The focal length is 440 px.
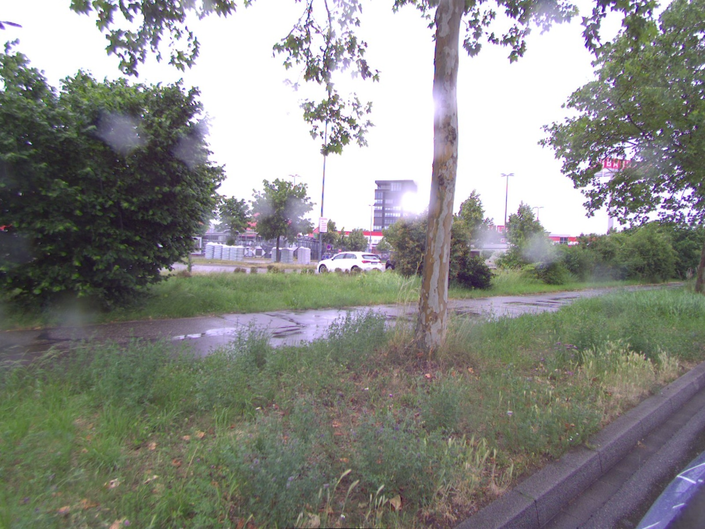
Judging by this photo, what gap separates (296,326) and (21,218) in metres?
5.27

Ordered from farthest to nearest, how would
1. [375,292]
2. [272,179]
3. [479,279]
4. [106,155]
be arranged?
[272,179], [479,279], [375,292], [106,155]

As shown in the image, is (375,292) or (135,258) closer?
(135,258)

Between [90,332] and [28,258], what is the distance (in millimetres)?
2749

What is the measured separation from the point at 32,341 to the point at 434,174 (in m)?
6.23

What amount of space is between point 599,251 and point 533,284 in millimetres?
10080

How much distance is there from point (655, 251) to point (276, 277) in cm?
2850

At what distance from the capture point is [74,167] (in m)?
8.53

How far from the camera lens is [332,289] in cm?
1427

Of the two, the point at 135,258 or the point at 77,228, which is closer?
the point at 77,228

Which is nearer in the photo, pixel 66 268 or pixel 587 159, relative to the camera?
pixel 66 268

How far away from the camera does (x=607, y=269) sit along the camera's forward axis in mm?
28434

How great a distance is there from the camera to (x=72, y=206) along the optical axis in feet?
25.1

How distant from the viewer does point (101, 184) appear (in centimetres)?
849

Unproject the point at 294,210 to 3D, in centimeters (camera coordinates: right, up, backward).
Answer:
(-488, 429, -3631)

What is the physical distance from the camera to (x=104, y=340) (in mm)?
6602

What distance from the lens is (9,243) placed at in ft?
26.1

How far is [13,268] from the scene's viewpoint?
7.47 meters

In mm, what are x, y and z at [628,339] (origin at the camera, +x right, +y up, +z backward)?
(3946, -1026, -6401)

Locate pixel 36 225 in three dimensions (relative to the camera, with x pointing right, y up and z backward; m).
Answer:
(-5.46, 0.65, -7.39)

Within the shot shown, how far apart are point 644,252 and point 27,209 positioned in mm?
35922

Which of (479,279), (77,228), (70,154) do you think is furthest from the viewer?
(479,279)

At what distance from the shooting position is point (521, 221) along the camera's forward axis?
38696 millimetres
